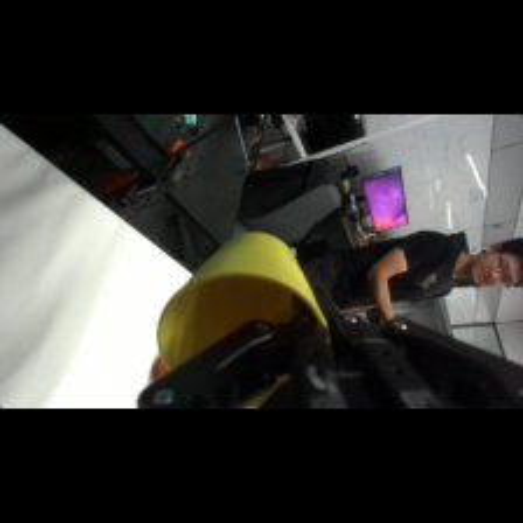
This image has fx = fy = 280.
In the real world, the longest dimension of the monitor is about 0.49 m.
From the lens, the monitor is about 2.48 m away.
